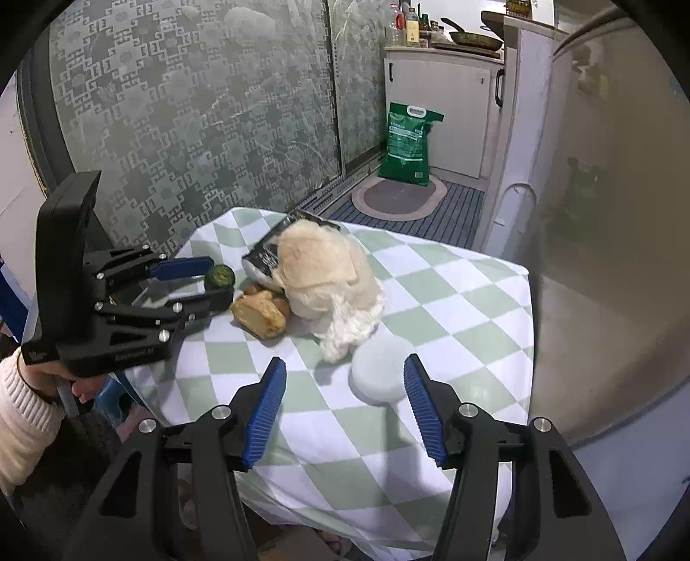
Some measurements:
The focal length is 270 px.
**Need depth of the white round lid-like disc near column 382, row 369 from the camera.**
approx. 14.6 cm

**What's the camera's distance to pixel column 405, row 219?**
approx. 104.4 cm

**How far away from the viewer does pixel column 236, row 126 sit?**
approx. 56.1 cm

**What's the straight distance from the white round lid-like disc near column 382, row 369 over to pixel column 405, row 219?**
approx. 98.7 cm

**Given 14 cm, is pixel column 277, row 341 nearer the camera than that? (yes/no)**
no

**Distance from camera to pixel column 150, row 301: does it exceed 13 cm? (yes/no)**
yes

